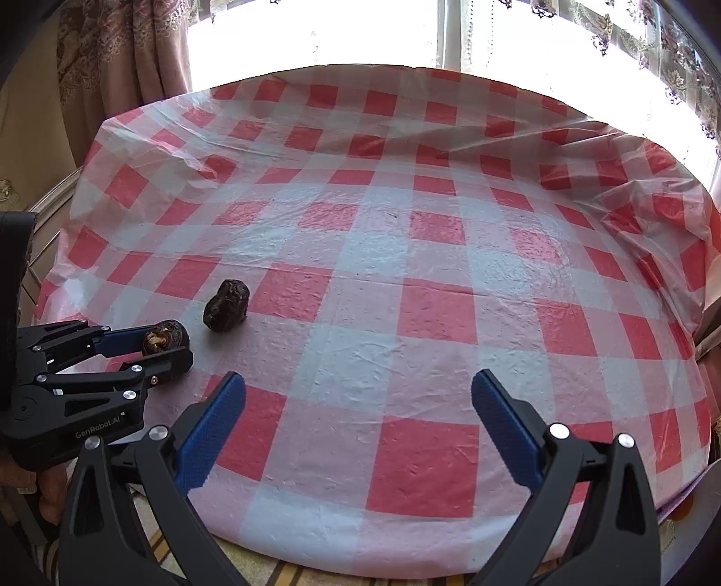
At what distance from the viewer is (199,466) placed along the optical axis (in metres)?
0.062

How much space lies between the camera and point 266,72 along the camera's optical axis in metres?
0.417

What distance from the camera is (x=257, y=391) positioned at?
0.509 ft

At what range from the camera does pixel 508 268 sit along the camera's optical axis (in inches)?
8.91

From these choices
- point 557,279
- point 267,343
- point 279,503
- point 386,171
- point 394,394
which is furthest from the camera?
point 386,171

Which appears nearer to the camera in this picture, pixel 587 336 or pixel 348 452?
pixel 348 452

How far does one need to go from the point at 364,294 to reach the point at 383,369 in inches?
2.50

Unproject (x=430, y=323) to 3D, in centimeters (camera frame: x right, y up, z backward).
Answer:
(4.9, -1.8, -18.7)

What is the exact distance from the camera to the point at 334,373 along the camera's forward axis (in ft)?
0.539

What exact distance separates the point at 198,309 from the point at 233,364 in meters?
0.068

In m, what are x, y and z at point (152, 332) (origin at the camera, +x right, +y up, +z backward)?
(-0.143, -0.025, -0.153)

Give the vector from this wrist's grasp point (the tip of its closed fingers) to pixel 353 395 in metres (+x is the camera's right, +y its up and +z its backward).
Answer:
(-0.005, -0.021, -0.025)

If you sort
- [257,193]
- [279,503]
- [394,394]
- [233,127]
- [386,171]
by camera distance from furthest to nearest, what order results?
[233,127], [386,171], [257,193], [394,394], [279,503]

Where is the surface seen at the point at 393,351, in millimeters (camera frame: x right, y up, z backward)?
(22, -35, -174)

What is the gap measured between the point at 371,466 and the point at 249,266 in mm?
189

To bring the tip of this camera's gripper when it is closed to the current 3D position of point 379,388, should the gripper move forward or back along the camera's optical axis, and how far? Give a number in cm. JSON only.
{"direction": "forward", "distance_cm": 2.8}

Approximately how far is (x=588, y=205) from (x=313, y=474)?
50.8cm

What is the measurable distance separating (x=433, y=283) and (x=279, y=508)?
0.616 ft

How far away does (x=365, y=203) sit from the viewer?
30.3cm

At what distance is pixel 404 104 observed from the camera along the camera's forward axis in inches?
16.44

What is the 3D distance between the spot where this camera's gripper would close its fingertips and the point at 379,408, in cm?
3.4

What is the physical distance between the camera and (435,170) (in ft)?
1.257

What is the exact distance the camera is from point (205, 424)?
0.234 ft

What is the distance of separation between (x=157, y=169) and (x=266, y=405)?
39.6 cm

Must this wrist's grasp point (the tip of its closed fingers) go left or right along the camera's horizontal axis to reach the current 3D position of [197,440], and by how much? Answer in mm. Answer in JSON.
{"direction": "left", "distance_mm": 50}

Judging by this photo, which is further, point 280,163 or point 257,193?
point 280,163
